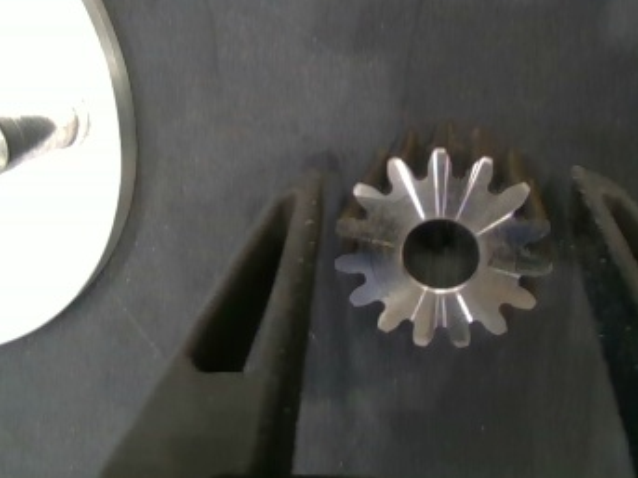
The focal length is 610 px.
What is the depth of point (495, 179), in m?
0.122
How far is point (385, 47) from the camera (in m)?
0.128
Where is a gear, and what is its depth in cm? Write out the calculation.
Pixel: (443, 259)
Endpoints: (438, 329), (447, 150)
Size in pixels = √((447 - 438)² + (329 - 150)²) = 179 px
Actual size ≈ 3.7 cm
Distance from the camera = focal length · actual size / size in pixels = 610 · 3.7 / 179 = 12.6 cm
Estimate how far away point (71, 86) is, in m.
0.132
